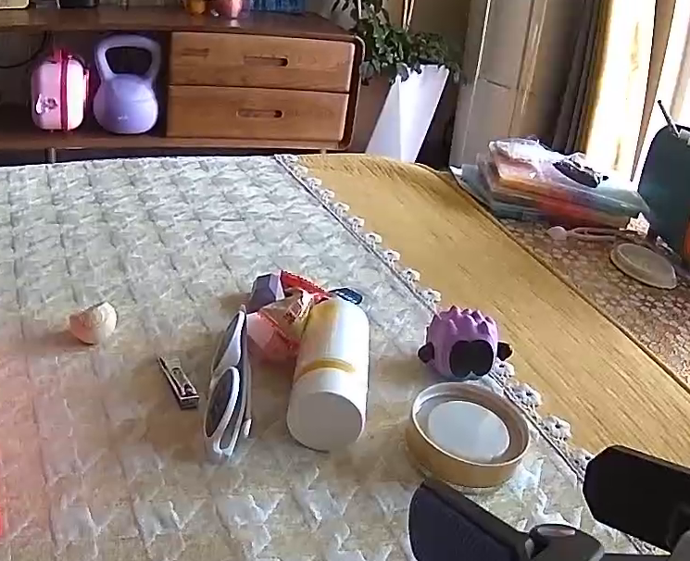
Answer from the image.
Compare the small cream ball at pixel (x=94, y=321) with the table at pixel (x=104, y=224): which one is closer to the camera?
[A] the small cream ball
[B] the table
[A]
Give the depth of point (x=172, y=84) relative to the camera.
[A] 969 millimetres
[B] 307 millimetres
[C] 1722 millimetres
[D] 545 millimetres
[C]
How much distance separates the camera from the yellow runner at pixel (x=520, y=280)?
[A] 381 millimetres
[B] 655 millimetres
[B]
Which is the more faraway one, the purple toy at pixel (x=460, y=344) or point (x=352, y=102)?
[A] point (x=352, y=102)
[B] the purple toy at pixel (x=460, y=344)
[A]
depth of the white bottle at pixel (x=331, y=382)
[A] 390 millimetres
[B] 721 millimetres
[A]
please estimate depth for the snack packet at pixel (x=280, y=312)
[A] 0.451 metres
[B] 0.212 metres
[A]
